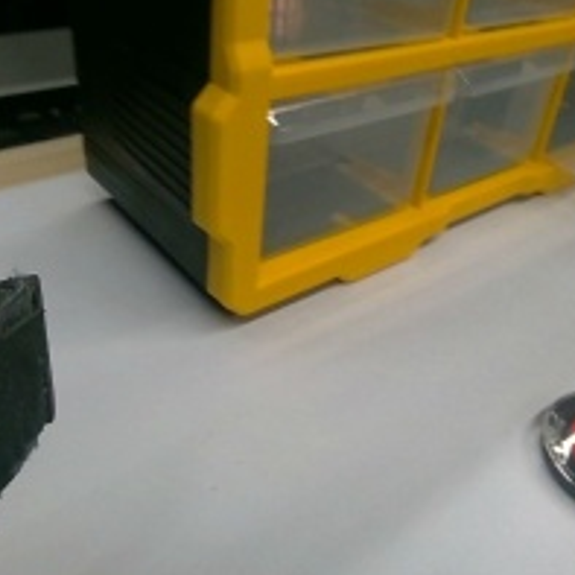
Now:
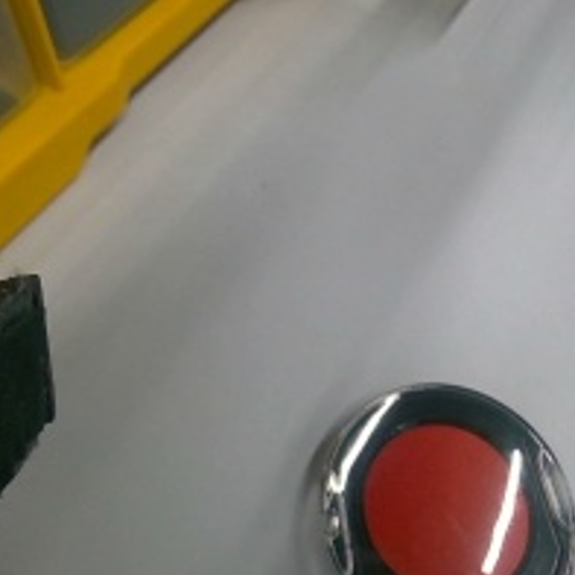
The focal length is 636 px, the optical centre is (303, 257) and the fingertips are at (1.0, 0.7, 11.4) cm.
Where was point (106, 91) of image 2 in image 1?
[439, 217]
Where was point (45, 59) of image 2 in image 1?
[419, 191]
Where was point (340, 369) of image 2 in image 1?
[553, 384]
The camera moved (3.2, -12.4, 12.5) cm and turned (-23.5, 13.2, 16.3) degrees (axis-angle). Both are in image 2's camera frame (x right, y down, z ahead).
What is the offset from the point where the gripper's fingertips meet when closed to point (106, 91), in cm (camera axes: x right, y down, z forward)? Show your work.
Match in image 1: (439, 217)
Lens distortion: small
Corrected for the turn = (439, 217) rotated by (23.5, -13.2, -16.3) degrees = (239, -83)
Shift in y = -83 - 91 = -174 px
Pixels from centre = -83 - 257 = -340 px
Depth = (focal length * move down - pixels from centre * move ahead) / shift = (636 * (-12.4) - (-340) * 12.5) / (-174) = (-7886.4 - (-4250)) / (-174) = -3636.4 / (-174) = 20.9 cm
Right of the camera = (x - centre x) * depth / focal length = (106 - 303) * 20.9 / 636 = -6.5 cm
Down from the camera = (y - centre y) * depth / focal length = (91 - 257) * 20.9 / 636 = -5.5 cm
From the fingertips = (right, down, depth) - fingertips = (-6.5, -5.5, 20.9) - (1.0, 0.7, 11.4) = (-7.5, -6.2, 9.5) cm
If I closed now, would that point be between the fingertips? no
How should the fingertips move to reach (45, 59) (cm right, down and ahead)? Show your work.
Match in image 1: (419, 191)
Lens distortion: small
Corrected for the turn = (419, 191) rotated by (23.5, -13.2, -16.3) degrees = (210, -110)
Shift in y = -110 - 59 = -169 px
Pixels from centre = -110 - 257 = -367 px
Depth = (focal length * move down - pixels from centre * move ahead) / shift = (636 * (-12.4) - (-367) * 12.5) / (-169) = (-7886.4 - (-4587.5)) / (-169) = -3298.9 / (-169) = 19.5 cm
Right of the camera = (x - centre x) * depth / focal length = (45 - 303) * 19.5 / 636 = -7.9 cm
Down from the camera = (y - centre y) * depth / focal length = (59 - 257) * 19.5 / 636 = -6.1 cm
From the fingertips = (right, down, depth) - fingertips = (-7.9, -6.1, 19.5) - (1.0, 0.7, 11.4) = (-8.9, -6.8, 8.1) cm
If I closed now, would that point be between the fingertips? no
